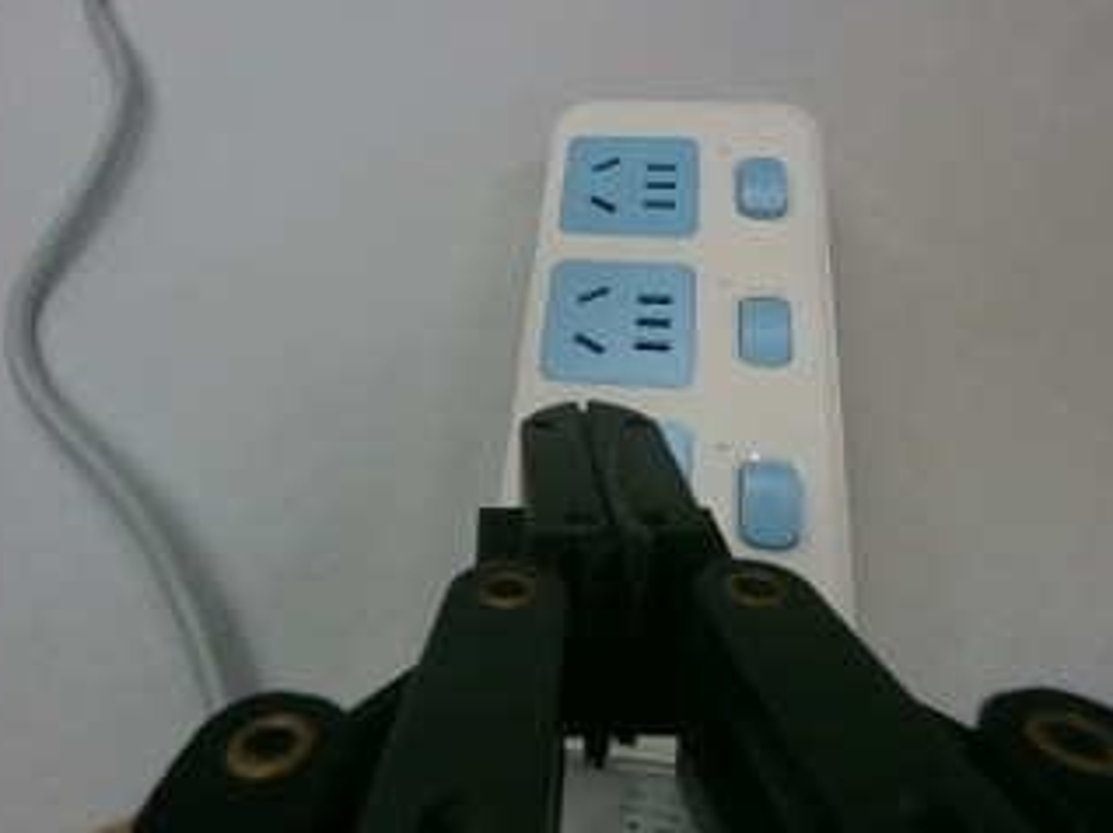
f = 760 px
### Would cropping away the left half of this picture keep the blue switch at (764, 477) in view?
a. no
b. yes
b. yes

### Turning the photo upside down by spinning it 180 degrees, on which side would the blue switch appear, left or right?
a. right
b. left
b. left

